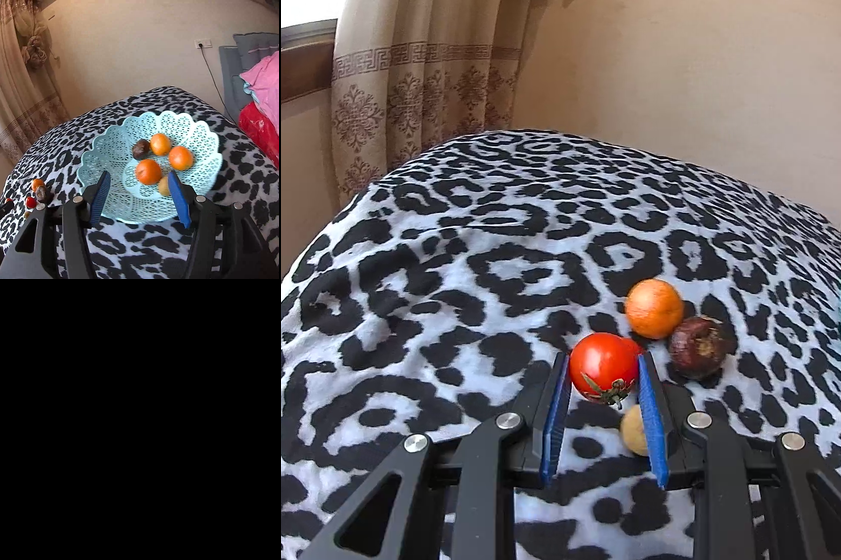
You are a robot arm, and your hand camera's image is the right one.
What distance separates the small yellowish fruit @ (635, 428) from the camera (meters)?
That's 0.138m.
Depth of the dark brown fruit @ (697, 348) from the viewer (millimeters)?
Close to 176mm.
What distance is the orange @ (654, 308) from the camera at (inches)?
Somewhere near 7.5in.
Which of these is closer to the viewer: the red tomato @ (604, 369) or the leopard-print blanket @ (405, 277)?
The nearer one is the red tomato.
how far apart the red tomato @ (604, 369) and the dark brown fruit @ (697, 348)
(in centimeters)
9.7cm
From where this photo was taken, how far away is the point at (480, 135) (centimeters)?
44.9cm or so.
